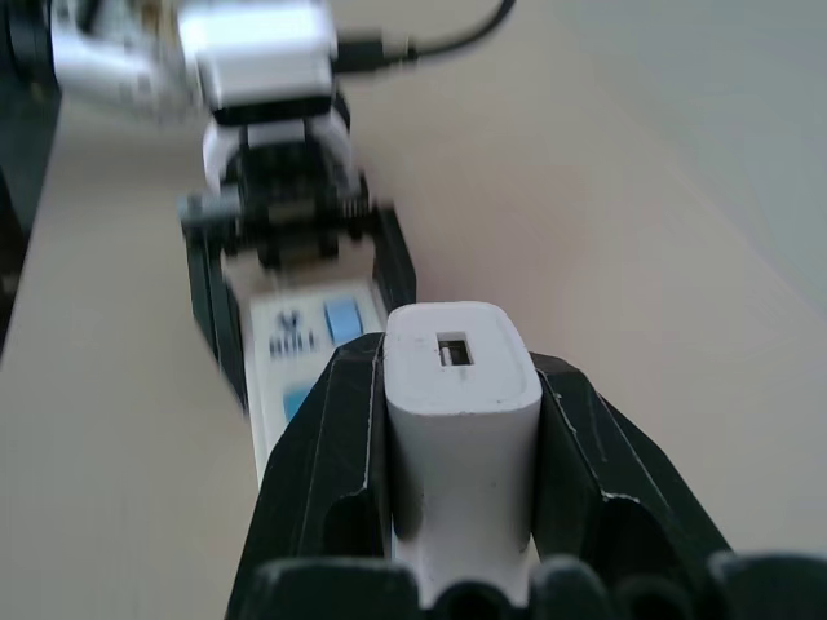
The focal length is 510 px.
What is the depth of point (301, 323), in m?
0.189
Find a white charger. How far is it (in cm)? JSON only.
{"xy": [463, 393], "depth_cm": 7.1}
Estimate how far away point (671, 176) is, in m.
0.352
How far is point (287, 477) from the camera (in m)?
0.060
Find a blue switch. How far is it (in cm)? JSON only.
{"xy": [340, 310], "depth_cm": 19.1}
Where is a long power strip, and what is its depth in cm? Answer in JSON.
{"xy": [300, 326], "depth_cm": 18.9}
